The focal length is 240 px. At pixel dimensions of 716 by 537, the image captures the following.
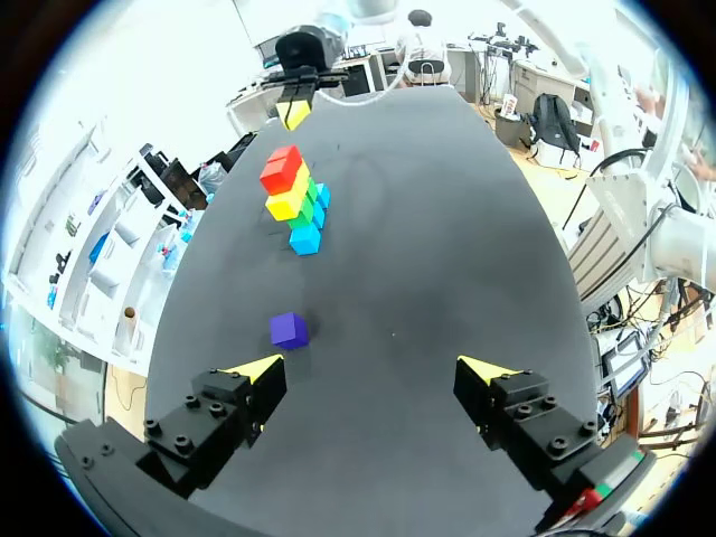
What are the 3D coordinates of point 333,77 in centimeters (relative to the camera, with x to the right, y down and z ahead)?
(-5.0, -28.4, 25.1)

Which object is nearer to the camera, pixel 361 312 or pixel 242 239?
pixel 361 312

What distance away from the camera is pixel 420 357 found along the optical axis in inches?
8.59

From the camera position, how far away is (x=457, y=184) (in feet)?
1.07

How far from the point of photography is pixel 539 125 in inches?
44.39

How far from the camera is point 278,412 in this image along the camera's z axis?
0.21m

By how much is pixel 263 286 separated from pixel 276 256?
1.97 inches

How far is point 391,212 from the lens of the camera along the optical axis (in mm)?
323

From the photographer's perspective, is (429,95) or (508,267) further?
(429,95)

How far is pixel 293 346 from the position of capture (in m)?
0.24

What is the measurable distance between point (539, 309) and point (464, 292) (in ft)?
0.30

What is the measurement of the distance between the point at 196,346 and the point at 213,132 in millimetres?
2781

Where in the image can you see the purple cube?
(286, 329)

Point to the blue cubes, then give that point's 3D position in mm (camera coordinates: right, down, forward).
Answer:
[305,237], at (-80, -46, 292)

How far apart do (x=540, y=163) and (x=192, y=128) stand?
327.1 cm

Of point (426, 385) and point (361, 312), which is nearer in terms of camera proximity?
point (426, 385)

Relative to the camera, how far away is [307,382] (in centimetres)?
22.7

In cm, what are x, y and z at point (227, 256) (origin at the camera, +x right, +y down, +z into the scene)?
(-24.5, -3.0, 35.6)

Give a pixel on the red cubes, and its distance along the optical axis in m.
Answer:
(282, 169), 0.231 m

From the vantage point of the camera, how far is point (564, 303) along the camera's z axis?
0.20m
